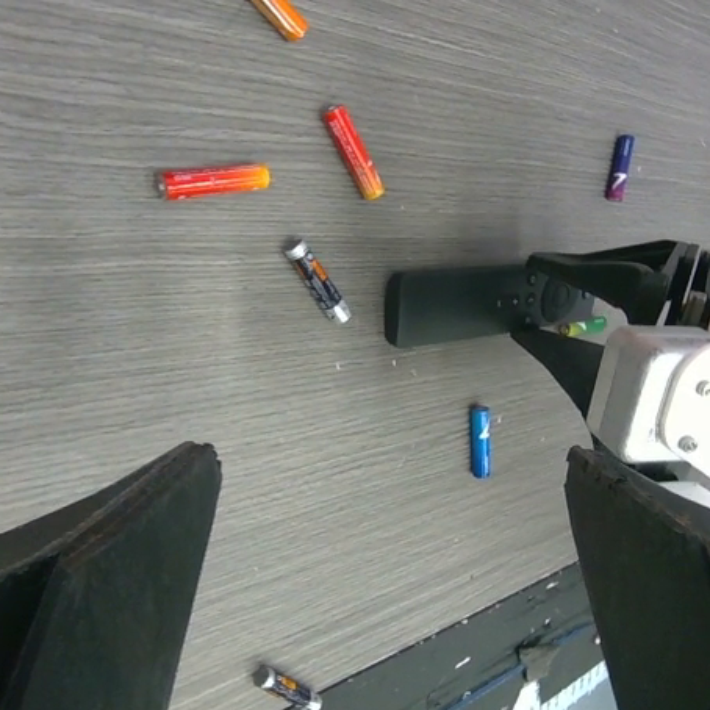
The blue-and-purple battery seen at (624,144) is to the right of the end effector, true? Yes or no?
yes
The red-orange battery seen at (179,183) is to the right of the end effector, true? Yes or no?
no
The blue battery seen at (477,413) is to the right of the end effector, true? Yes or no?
yes
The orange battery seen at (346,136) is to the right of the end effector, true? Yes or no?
no
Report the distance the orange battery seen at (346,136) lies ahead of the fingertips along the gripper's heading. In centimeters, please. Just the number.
17.2
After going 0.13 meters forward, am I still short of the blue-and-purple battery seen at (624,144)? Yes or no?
yes
